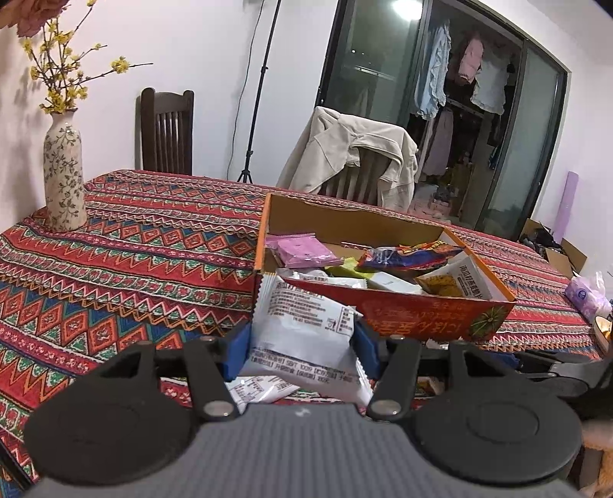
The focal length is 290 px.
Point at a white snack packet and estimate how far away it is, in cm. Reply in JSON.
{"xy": [303, 322], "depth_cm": 13.4}
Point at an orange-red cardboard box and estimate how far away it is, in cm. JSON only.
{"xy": [422, 318], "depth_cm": 28.4}
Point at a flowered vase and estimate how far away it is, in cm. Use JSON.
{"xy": [65, 180], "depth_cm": 31.1}
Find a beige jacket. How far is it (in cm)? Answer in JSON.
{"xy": [353, 161], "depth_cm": 119.7}
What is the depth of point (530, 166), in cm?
202.2
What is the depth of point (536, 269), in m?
0.626
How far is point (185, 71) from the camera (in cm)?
87.6
